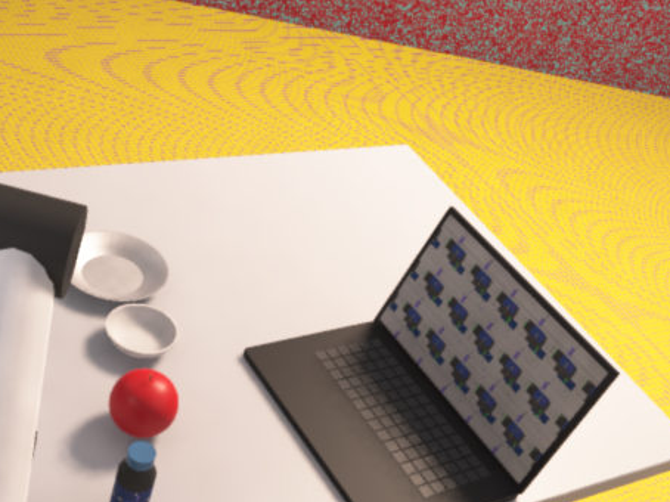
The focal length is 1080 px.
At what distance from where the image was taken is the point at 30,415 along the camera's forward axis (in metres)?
0.87

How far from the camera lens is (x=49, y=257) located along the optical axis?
0.92 meters

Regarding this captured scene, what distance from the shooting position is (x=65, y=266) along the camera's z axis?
36.29 inches

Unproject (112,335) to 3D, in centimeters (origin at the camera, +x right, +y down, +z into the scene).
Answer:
(-28.7, 11.0, 138.6)

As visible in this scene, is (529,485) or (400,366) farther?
(400,366)

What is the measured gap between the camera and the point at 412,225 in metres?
1.82

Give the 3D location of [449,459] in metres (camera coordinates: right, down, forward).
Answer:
(0.146, 0.266, 1.378)

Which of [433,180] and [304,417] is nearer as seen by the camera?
[304,417]

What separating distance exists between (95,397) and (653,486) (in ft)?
6.12

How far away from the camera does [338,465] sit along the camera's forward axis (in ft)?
4.32

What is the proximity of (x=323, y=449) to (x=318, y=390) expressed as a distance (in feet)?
0.34

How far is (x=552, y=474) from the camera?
4.694ft

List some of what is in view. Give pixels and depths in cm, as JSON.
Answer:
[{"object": "bowl", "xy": [142, 331], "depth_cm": 141.9}, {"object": "plate", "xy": [118, 266], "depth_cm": 151.1}, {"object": "bottle", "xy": [133, 486], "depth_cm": 112.9}]

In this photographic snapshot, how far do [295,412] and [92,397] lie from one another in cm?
25.5

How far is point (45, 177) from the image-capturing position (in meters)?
1.64

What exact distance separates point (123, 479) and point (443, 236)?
580mm

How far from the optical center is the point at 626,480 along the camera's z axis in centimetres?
148.8
